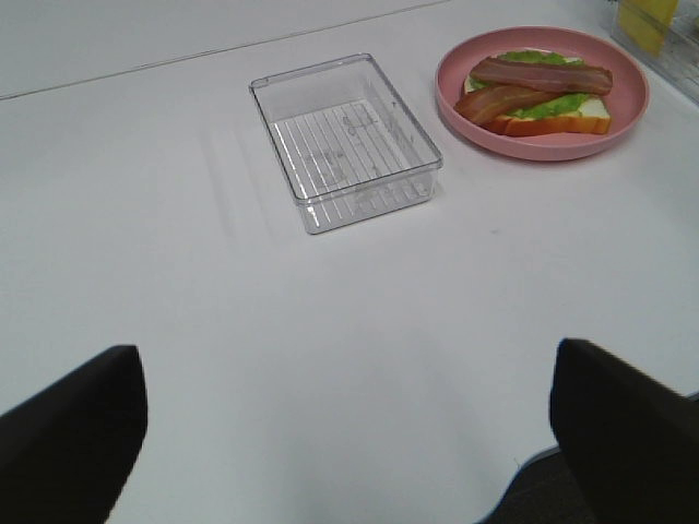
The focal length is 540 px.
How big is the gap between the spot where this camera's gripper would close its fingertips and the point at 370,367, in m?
0.276

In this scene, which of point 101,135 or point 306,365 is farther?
point 101,135

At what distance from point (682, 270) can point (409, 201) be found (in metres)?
0.224

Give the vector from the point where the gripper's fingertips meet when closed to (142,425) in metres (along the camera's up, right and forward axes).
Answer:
(-0.009, -0.045, -0.002)

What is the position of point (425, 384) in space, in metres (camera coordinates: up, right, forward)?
(-0.103, 0.055, 0.378)

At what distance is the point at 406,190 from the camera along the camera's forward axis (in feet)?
1.558

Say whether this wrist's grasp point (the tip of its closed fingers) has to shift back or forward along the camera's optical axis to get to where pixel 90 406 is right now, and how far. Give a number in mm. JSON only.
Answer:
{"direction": "back", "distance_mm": 25}

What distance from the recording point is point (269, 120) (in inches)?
22.97

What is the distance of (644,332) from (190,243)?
0.369 m

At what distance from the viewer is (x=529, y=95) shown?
21.02 inches

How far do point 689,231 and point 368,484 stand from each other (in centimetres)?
33.6

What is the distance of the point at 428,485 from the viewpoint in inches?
13.20

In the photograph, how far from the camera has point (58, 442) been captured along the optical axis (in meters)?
0.087

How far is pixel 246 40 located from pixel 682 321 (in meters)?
0.573

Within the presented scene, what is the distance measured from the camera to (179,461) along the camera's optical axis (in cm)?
35.3

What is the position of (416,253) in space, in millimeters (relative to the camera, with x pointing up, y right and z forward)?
(-13, 59, 456)

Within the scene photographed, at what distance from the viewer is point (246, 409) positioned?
37.3cm

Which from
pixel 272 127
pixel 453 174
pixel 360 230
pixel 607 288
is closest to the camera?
pixel 607 288

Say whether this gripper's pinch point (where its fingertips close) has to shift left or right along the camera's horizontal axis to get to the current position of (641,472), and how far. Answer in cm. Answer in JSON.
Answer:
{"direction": "right", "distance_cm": 4.9}

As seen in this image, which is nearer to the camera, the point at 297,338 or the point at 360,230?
the point at 297,338

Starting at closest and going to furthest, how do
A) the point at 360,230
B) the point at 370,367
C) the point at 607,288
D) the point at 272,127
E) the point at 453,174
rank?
the point at 370,367
the point at 607,288
the point at 360,230
the point at 453,174
the point at 272,127

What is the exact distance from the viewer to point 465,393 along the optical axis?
14.67 inches

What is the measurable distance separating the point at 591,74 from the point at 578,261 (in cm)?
21.8

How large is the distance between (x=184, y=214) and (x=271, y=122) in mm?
150

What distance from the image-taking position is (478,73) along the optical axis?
557 millimetres

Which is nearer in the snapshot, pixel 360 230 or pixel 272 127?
pixel 360 230

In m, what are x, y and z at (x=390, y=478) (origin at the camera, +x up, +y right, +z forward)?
(-0.150, 0.027, 0.339)
